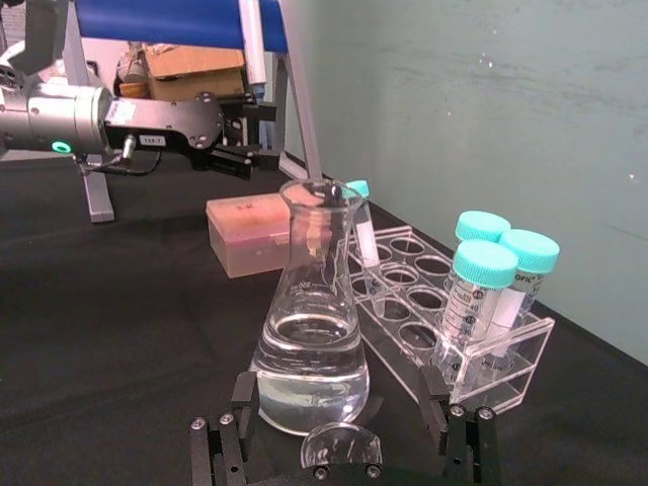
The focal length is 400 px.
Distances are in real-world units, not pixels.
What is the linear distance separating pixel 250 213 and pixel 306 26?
45.31 inches

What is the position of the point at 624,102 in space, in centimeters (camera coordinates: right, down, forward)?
(46.4, -21.8, 60.8)

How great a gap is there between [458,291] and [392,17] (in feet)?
3.164

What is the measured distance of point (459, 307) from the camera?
0.237 metres

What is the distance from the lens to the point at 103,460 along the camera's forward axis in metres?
0.228

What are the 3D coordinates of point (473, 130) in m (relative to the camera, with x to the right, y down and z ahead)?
(0.324, -0.245, 0.852)

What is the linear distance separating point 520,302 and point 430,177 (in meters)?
0.786

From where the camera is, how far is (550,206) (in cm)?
74.1

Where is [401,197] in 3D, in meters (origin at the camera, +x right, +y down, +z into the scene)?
(0.219, -0.128, 1.104)

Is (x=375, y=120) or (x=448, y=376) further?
(x=375, y=120)

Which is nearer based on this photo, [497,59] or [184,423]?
[184,423]

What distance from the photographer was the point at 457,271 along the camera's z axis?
0.230 metres

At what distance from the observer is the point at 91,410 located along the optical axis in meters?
0.257

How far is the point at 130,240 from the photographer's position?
457 mm

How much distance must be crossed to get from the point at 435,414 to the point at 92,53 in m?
2.534

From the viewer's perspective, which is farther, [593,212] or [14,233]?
[593,212]

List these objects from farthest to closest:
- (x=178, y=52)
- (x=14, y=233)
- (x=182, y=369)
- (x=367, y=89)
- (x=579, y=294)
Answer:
(x=178, y=52) → (x=367, y=89) → (x=579, y=294) → (x=14, y=233) → (x=182, y=369)

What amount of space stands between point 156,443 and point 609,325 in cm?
75.9

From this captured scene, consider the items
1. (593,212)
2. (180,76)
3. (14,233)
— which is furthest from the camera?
(180,76)

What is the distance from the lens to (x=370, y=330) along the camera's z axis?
0.345 meters

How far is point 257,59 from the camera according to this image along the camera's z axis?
522mm

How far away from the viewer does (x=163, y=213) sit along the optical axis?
52.6 centimetres

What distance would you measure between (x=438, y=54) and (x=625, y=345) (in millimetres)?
690
